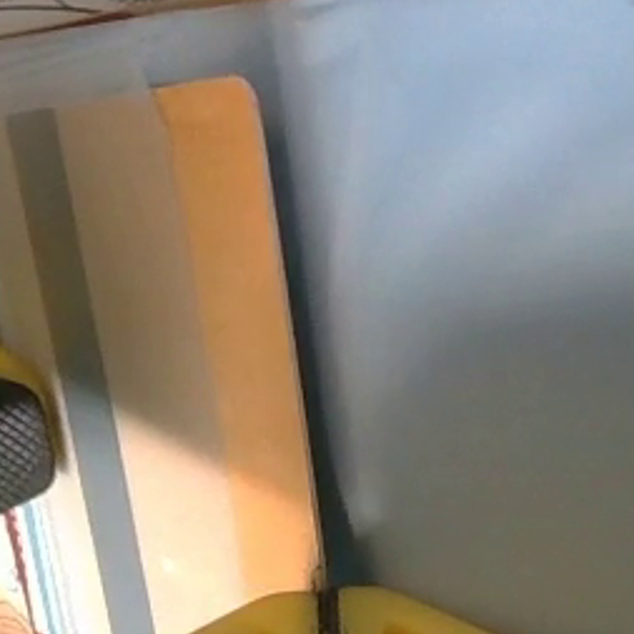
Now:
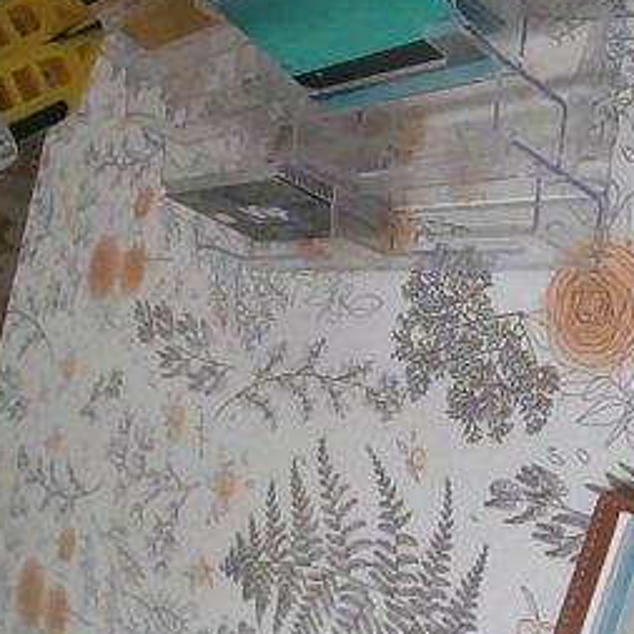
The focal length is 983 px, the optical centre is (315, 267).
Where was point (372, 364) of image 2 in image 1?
out of view
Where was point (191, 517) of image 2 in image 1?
out of view
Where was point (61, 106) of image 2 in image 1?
out of view
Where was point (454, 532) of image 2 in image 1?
out of view
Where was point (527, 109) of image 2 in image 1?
out of view
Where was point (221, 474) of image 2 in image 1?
out of view
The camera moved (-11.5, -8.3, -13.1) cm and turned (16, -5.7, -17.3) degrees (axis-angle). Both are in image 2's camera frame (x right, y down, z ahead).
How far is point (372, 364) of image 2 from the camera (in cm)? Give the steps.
In image 1: out of view, so can't triangulate
Depth ≈ 38.2 cm
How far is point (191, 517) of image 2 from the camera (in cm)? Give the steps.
In image 1: out of view, so can't triangulate
Depth ≈ 46.6 cm
